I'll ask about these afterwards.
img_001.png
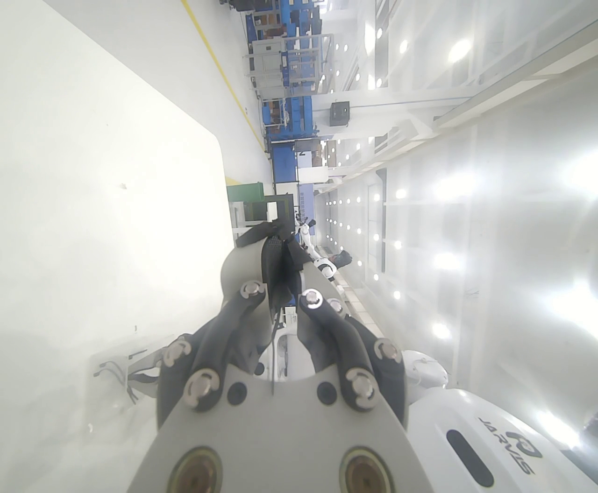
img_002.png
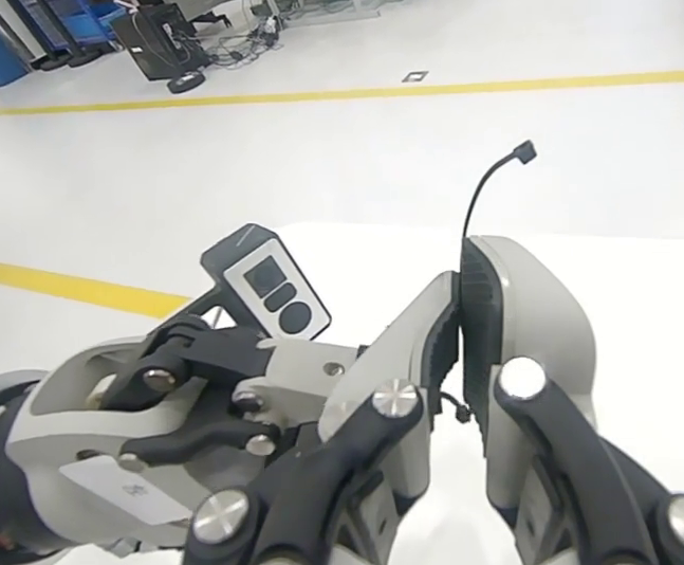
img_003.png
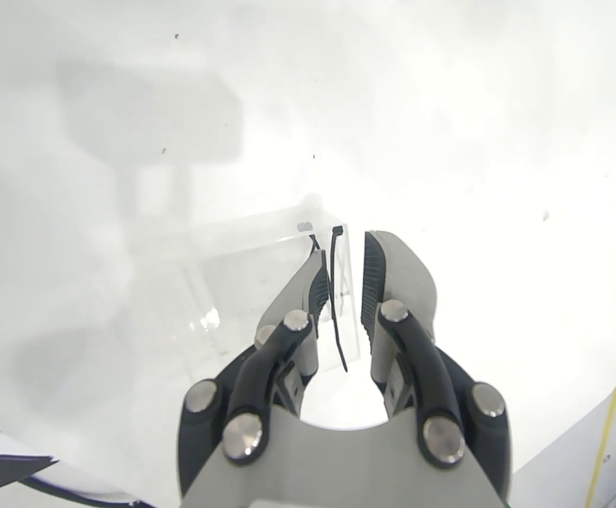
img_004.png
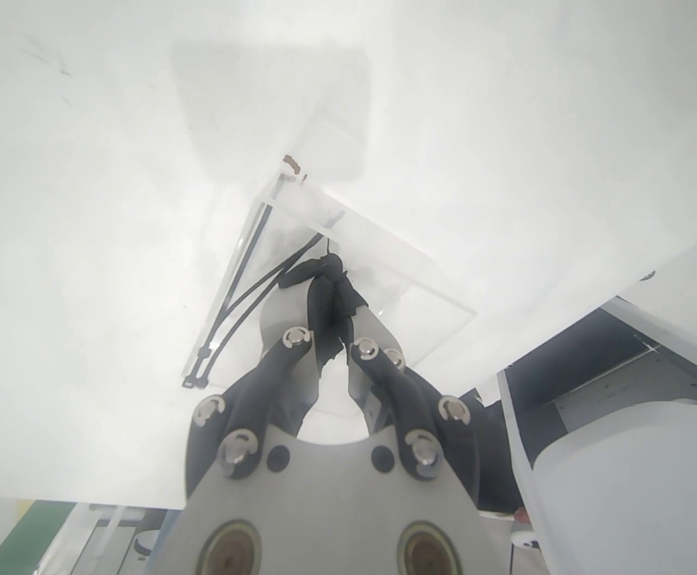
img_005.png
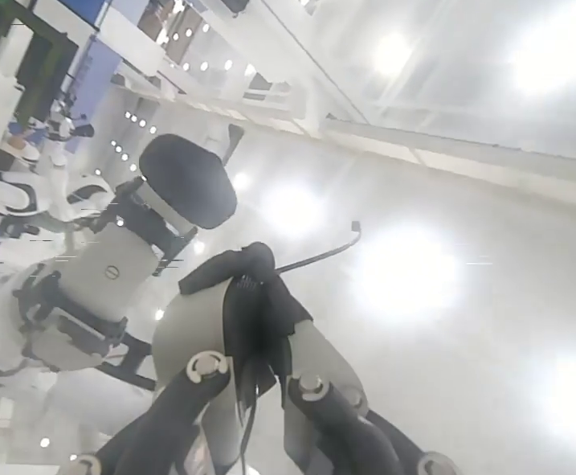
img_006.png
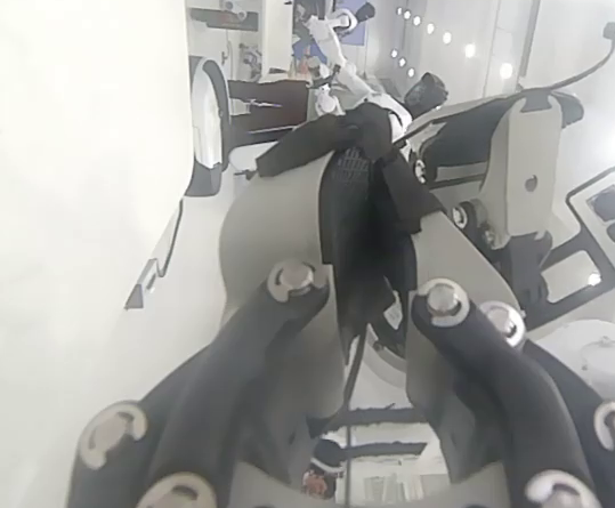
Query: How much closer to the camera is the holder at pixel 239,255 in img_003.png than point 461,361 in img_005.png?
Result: 3.14 m.
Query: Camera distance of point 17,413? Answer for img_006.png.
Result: 0.37 m.
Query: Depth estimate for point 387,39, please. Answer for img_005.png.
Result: 5.19 m.
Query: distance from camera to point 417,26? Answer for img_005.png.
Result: 4.86 m.
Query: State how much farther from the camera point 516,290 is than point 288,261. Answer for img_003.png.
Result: 0.07 m.
